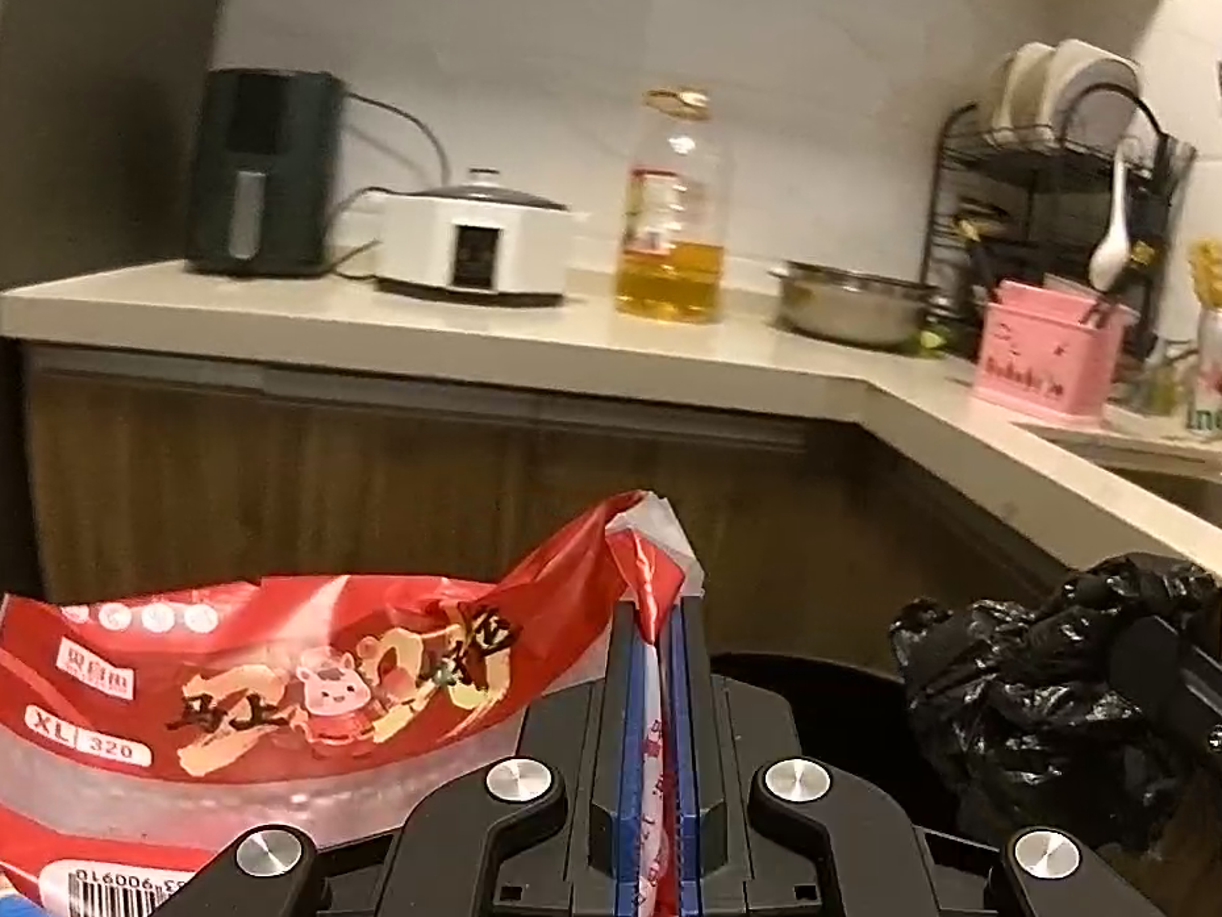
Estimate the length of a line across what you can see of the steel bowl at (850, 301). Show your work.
Actual span ≈ 22.4 cm
Edges: (778, 295), (922, 321)
Span in the image = sqrt((922 - 778)^2 + (321 - 295)^2) = 146 px
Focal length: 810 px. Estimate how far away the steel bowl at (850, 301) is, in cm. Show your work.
Distance = focal length * actual span / span in the image = 810 * 22.4 / 146 = 124.3 cm
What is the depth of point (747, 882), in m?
0.069
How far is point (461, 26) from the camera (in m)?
1.177
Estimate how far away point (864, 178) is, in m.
1.348
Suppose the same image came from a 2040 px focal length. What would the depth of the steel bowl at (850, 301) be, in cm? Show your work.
Distance = focal length * actual span / span in the image = 2040 * 22.4 / 146 = 313.0 cm
